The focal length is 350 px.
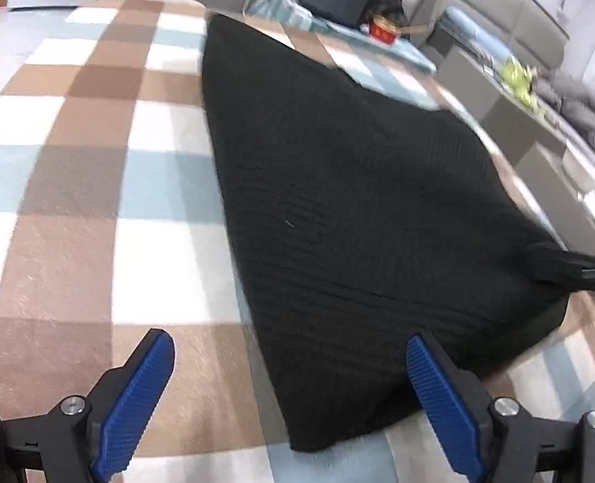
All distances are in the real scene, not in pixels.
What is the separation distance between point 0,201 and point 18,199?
0.043ft

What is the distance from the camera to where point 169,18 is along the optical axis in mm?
413

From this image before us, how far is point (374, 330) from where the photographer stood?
0.18m

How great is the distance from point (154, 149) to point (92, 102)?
3.32 inches

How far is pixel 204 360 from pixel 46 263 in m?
0.10

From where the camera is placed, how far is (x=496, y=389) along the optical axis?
223 mm

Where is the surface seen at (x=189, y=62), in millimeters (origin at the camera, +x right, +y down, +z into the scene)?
(-116, -197, 341)

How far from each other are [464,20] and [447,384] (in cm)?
367.9

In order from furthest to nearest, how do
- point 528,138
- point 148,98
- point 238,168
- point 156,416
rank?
point 528,138 > point 148,98 > point 238,168 > point 156,416

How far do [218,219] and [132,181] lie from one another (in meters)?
0.06

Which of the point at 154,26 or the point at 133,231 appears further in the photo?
the point at 154,26

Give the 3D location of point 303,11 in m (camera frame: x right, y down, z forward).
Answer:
(0.031, -0.809, 1.056)

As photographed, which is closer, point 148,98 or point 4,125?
point 4,125

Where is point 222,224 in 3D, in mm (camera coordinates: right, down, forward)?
(-47, -11, 220)

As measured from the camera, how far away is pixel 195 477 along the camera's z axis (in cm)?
12.6

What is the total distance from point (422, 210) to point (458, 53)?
1.13 metres

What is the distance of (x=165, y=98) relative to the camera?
0.931 feet

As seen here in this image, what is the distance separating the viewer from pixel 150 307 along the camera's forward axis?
0.17 m

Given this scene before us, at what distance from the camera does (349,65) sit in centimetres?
51.9

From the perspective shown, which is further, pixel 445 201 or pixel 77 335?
pixel 445 201

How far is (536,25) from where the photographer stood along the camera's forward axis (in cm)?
275.0

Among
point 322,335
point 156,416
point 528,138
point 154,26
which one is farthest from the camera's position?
point 528,138

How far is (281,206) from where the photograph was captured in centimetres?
21.2
